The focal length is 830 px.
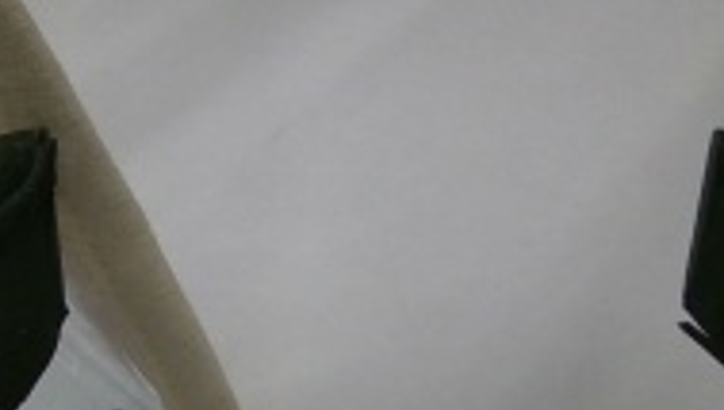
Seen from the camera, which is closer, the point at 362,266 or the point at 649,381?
the point at 649,381

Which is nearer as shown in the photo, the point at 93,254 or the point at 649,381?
the point at 93,254

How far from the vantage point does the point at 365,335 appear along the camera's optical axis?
17.2 cm

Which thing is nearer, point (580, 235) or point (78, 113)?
point (78, 113)

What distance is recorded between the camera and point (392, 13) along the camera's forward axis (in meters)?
0.256

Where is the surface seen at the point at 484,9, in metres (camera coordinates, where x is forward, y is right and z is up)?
(0.253, 0.037, 0.059)

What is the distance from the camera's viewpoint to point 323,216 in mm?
197

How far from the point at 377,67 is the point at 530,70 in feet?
0.139

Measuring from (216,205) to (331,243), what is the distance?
0.032 m

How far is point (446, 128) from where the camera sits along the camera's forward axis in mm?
215

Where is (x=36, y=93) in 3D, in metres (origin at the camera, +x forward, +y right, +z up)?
(0.087, -0.035, 0.012)

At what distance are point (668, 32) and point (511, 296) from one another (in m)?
0.106

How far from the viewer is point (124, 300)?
0.113 m

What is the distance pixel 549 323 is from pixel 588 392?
0.055 feet

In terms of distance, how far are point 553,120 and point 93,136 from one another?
141 millimetres

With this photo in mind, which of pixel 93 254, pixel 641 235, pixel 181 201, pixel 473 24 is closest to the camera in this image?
pixel 93 254

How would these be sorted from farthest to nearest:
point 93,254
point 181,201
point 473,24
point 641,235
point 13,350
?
point 473,24, point 181,201, point 641,235, point 93,254, point 13,350

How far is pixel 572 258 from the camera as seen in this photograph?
182 mm

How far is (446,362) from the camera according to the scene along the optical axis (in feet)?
0.545

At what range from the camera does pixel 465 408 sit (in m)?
0.159

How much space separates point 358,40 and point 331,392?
120 mm

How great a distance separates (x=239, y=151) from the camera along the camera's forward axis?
216 mm

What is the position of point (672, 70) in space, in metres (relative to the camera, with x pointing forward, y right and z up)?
(0.224, 0.082, 0.036)
